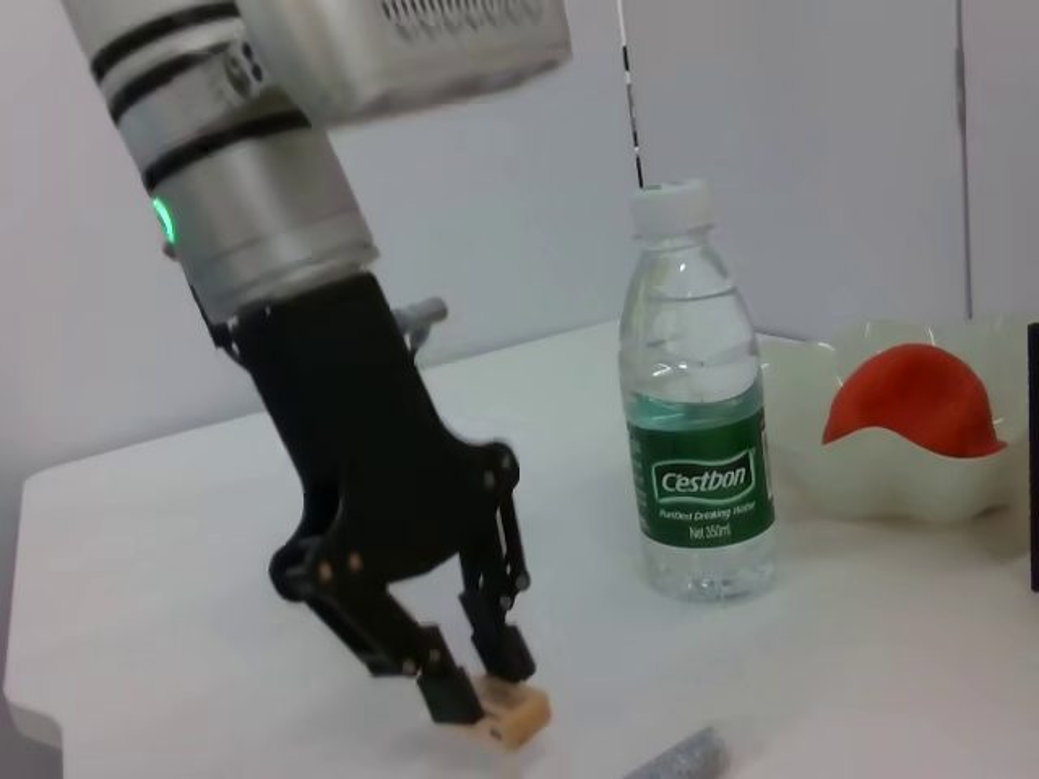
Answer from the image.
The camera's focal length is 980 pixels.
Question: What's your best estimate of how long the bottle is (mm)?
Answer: 175 mm

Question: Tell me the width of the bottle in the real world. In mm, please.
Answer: 58 mm

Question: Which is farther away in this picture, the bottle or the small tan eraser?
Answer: The bottle

